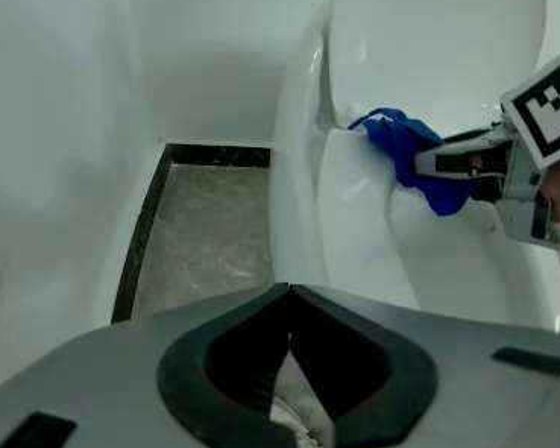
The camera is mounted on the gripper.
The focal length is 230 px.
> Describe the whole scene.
A white toilet stands beside a pale wall, and a gripper with a black and white marker on it holds a blue cloth against the toilet. The floor is grey with a dark border along the walls. Part of another gripper, grey and black, fills the bottom of the view.
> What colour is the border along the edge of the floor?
Black
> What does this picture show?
A gripper is holding a blue cloth against a white toilet in a room with pale walls.
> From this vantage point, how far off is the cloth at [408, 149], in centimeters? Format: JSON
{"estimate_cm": 21.5}
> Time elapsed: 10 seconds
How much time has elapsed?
10 seconds
